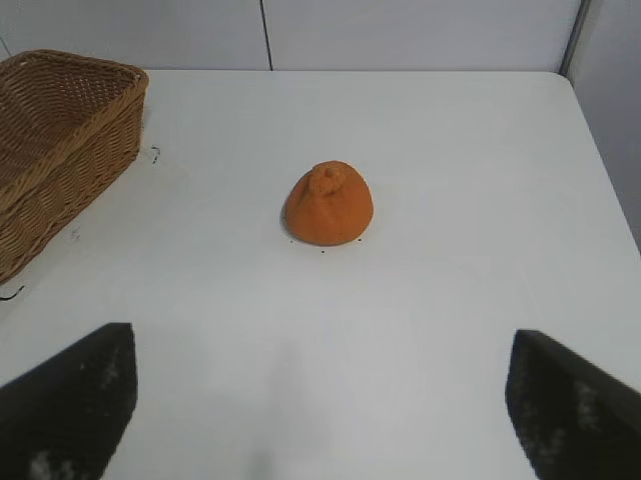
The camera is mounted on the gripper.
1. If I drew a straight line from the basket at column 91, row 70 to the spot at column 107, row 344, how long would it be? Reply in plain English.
The Euclidean distance from the basket at column 91, row 70 to the spot at column 107, row 344 measures 51.6 cm.
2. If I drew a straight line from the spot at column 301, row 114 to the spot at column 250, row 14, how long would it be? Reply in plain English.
The Euclidean distance from the spot at column 301, row 114 to the spot at column 250, row 14 measures 14.8 cm.
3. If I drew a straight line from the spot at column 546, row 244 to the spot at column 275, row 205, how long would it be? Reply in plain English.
The Euclidean distance from the spot at column 546, row 244 to the spot at column 275, row 205 measures 25.6 cm.
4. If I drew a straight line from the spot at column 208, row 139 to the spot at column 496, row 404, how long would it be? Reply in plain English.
The Euclidean distance from the spot at column 208, row 139 to the spot at column 496, row 404 measures 41.3 cm.
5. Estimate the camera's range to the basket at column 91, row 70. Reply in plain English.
The basket at column 91, row 70 is at a depth of 54.2 cm.
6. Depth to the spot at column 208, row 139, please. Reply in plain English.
The depth of the spot at column 208, row 139 is 59.5 cm.
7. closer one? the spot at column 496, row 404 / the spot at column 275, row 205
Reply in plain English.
Of the spot at column 496, row 404 and the spot at column 275, row 205, the lower depth value goes to the spot at column 496, row 404.
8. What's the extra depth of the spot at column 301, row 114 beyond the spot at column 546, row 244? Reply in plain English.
The distance from the camera to the spot at column 301, row 114 exceeds that to the spot at column 546, row 244 by 16.3 cm.
